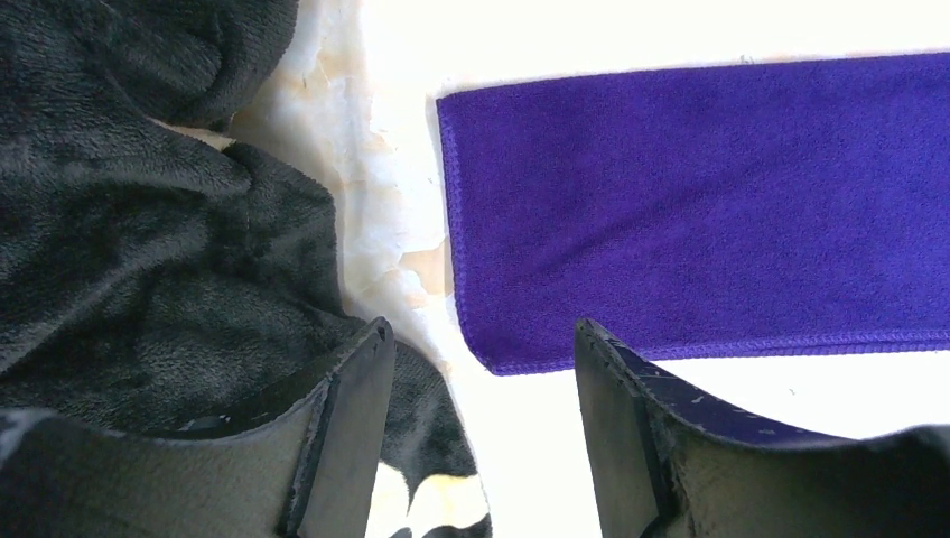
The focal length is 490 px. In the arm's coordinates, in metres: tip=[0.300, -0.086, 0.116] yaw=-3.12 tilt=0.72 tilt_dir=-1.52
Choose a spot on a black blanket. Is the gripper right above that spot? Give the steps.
Black blanket: at (146, 223)
Where the gripper would land: (488, 278)
Offset right in the image ≈ -0.108 m
Offset up in the image ≈ 0.032 m
Image right, in the arm's axes = (cos(yaw), sin(yaw)) = (cos(-3.12), sin(-3.12)) = (-1.000, -0.022)
Image up, in the arm's axes = (-sin(yaw), cos(yaw)) = (0.022, -1.000)
Move = offset right × image right + offset up × image up = -0.108 × (-1.000, -0.022) + 0.032 × (0.022, -1.000) = (0.109, -0.030) m
New position = tip + move = (0.300, -0.086) + (0.109, -0.030) = (0.409, -0.116) m
Length of the move = √(0.109² + (-0.030)²) = 0.113 m
Lined up (within 0.02 m)? 0.113 ≥ 0.02, so no
